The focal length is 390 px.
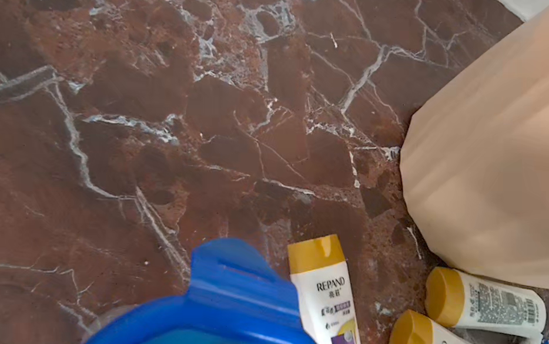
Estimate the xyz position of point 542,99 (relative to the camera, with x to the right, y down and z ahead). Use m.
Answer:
(0.142, -0.035, 0.213)

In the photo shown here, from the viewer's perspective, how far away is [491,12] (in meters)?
0.450

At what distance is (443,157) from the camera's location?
28.1 centimetres

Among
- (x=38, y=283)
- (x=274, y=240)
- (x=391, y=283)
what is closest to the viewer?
(x=38, y=283)

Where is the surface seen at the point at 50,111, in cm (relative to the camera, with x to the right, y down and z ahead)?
(-12.8, -3.2, 22.9)

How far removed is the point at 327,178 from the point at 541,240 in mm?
141

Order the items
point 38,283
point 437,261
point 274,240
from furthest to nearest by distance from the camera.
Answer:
point 437,261 → point 274,240 → point 38,283

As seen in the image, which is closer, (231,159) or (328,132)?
(231,159)

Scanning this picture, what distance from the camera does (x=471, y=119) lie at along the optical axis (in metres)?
0.261

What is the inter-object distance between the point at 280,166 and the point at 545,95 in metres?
0.161

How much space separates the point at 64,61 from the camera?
9.41 inches

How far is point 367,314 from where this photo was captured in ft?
0.956

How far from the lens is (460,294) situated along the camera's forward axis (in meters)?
0.304

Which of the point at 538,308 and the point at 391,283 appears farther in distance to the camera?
the point at 538,308

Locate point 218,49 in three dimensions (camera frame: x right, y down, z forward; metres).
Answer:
(-0.039, -0.080, 0.287)

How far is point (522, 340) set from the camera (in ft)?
1.147

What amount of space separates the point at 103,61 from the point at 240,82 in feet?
0.296

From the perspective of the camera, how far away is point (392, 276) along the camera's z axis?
31.0cm

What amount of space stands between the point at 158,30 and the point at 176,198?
0.348 ft

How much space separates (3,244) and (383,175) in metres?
0.265

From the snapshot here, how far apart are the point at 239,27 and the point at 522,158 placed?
0.667 feet

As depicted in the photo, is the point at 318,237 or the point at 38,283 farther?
the point at 318,237

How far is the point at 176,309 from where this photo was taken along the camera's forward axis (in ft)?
0.327
